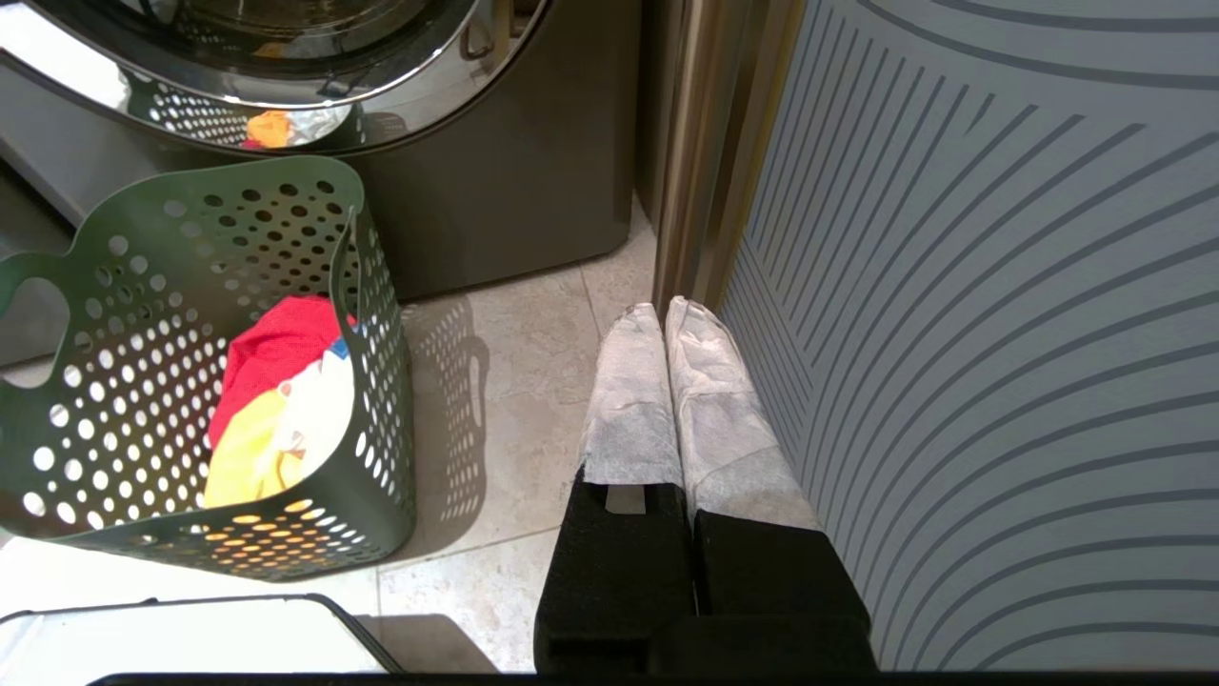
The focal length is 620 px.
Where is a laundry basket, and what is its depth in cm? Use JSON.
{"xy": [209, 241], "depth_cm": 69.3}
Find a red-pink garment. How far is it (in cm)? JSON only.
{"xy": [286, 341], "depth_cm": 75.9}
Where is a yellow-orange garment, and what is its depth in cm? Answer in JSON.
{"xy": [255, 470], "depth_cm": 67.4}
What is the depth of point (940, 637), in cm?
28.3
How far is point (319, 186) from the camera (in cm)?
67.0
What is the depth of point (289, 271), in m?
0.751
